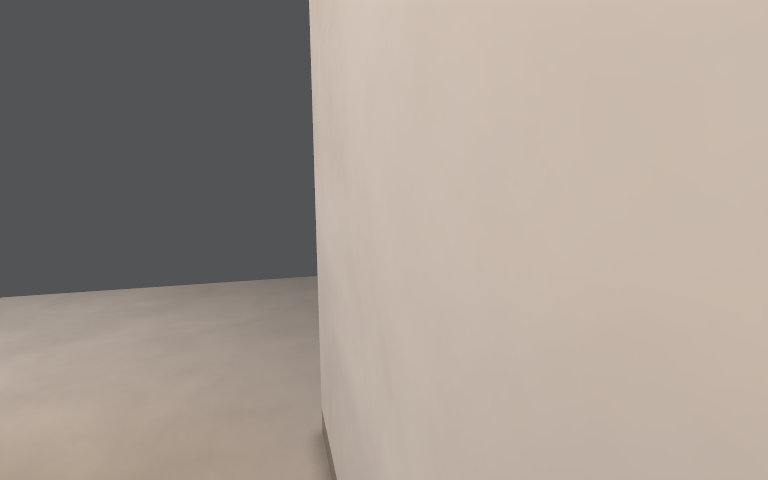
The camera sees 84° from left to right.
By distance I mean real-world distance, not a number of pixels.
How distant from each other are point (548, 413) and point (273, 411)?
101.9 cm

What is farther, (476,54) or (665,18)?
(476,54)

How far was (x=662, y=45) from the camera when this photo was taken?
0.096 m

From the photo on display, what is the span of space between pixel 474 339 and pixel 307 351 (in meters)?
1.250

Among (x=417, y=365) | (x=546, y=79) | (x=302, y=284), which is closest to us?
(x=546, y=79)

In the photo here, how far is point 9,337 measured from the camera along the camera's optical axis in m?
1.487

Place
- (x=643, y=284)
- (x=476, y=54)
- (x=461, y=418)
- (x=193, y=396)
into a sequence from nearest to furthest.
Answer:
1. (x=643, y=284)
2. (x=476, y=54)
3. (x=461, y=418)
4. (x=193, y=396)

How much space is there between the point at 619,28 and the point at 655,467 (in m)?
0.107

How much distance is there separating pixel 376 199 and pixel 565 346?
0.813 ft

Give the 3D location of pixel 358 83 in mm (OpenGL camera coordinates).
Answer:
(-24, 150, -411)

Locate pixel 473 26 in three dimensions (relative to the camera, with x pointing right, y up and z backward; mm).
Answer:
(38, 90, -181)

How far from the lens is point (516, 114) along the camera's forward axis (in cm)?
15.3

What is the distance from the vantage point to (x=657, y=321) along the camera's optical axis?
0.100 metres

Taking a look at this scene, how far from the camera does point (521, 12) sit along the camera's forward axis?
14.7 cm

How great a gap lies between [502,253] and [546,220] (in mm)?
31

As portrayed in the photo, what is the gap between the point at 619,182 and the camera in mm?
109

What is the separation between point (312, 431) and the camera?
964 millimetres

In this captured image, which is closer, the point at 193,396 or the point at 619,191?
the point at 619,191

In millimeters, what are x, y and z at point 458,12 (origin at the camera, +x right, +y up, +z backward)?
(34, 103, -195)

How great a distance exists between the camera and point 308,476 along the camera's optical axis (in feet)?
2.711

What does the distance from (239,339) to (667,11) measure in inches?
60.22

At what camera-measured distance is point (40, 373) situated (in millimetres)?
1233
